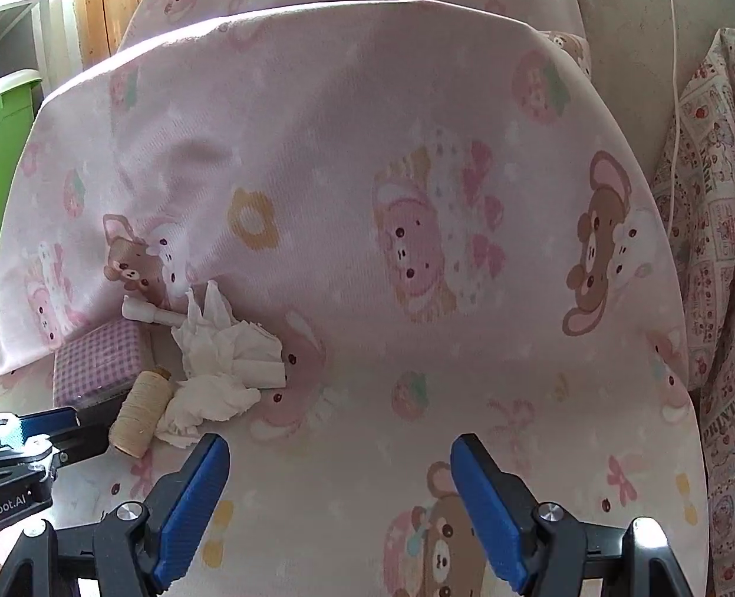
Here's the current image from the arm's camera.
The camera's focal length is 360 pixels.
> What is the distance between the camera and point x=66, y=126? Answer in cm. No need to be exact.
15 centimetres
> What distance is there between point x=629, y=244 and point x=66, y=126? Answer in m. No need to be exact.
0.34 metres
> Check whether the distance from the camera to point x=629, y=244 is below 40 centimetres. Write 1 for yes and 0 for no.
1
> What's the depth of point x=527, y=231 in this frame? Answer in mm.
157 millimetres
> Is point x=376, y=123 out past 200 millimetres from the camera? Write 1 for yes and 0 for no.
0
